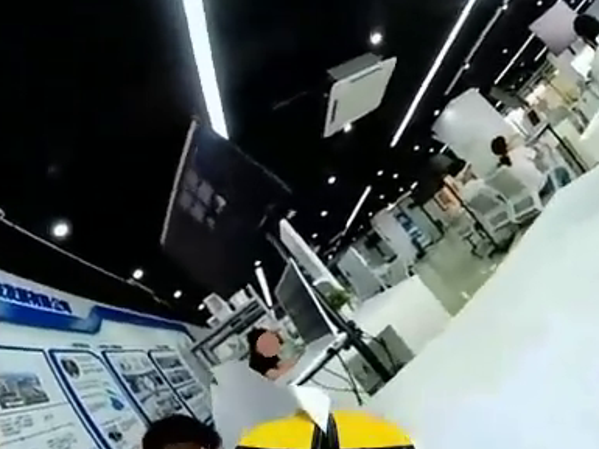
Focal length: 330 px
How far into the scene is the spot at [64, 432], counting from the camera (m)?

1.18 m.

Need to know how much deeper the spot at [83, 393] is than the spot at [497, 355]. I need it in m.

1.25 m.

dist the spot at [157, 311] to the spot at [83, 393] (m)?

3.02 m.

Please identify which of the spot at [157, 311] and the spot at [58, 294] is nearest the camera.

The spot at [58, 294].

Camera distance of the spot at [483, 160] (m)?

5.36 m.

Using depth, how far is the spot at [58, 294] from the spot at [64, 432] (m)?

1.45 m.

